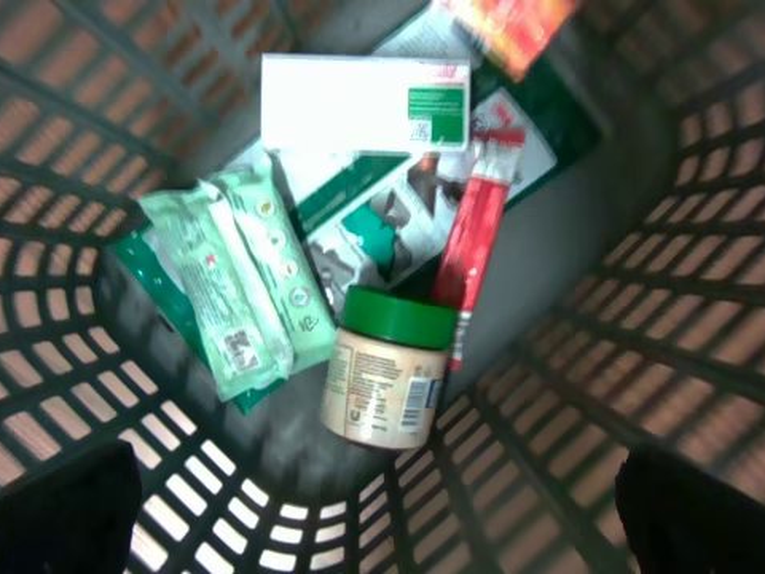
The estimated width of the green lid is 2.3 cm.
The length of the green lid is about 6.2 cm.
